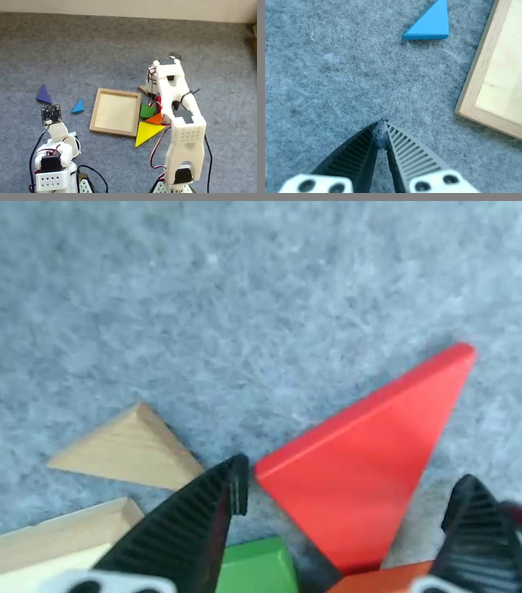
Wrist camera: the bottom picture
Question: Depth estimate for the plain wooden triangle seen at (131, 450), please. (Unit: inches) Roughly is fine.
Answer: Its depth is about 4 in.

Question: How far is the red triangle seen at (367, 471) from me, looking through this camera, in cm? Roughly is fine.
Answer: 11 cm or so.

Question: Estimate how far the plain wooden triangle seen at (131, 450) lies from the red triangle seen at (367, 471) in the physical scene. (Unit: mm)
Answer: That's roughly 66 mm.

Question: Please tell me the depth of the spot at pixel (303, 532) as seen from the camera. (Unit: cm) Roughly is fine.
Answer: About 13 cm from the camera.

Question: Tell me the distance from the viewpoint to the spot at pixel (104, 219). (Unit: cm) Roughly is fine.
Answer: It's 8 cm away.

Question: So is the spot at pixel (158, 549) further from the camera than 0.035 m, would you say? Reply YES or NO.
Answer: YES.

